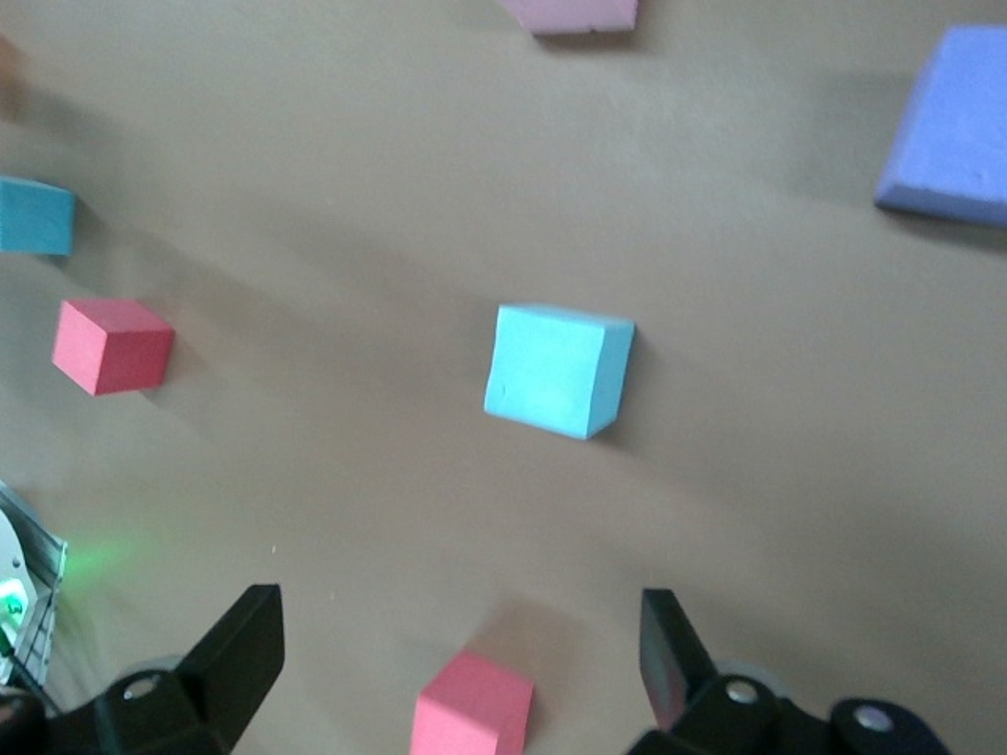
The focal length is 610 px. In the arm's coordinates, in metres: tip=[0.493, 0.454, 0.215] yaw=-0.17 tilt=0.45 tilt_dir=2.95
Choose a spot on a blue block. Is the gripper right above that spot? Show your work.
Blue block: pixel (557, 373)
Spot straight below the gripper: (648, 442)
Offset right in the picture ≈ -0.033 m
Offset up in the picture ≈ 0.046 m
Picture right, in the arm's axes = (cos(yaw), sin(yaw)) = (cos(-0.17), sin(-0.17)) = (0.986, -0.169)
Picture up, in the arm's axes = (-sin(yaw), cos(yaw)) = (0.169, 0.986)
Move = offset right * picture right + offset up * picture up = -0.033 * (0.986, -0.169) + 0.046 * (0.169, 0.986) = (-0.025, 0.051) m
Goal = tip + move = (0.493, 0.454) + (-0.025, 0.051) = (0.468, 0.505) m
Distance to move = sqrt((-0.025)^2 + 0.051^2) = 0.057 m
Lined up (within 0.02 m)? 0.057 >= 0.02, so no
